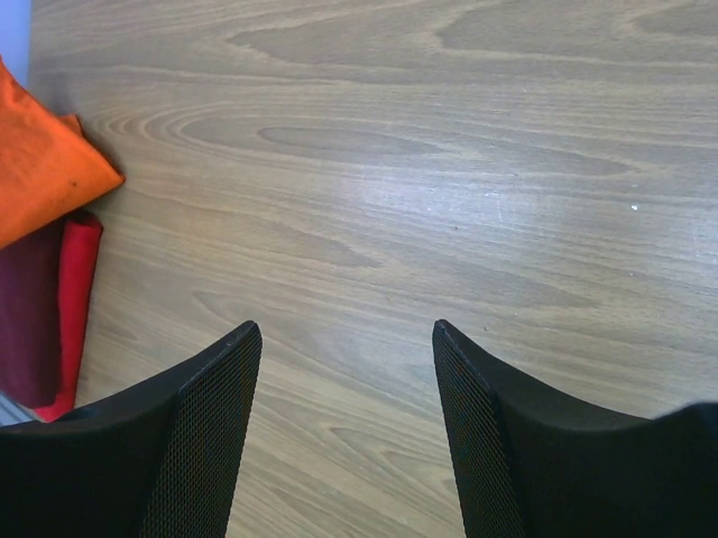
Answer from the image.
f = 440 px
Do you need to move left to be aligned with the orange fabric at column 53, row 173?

Yes

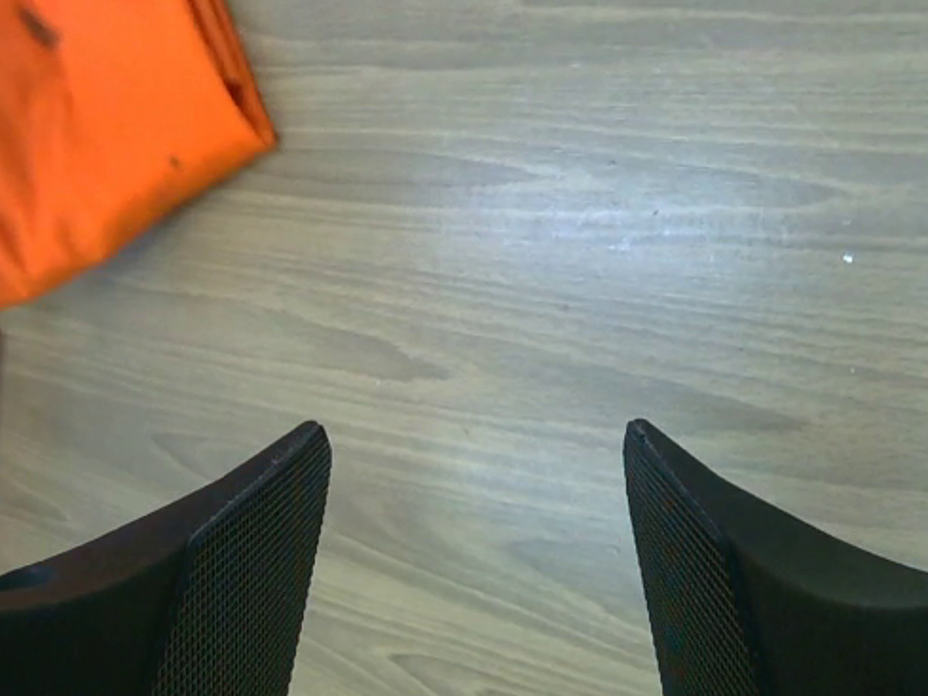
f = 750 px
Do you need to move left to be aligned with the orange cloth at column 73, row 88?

Yes

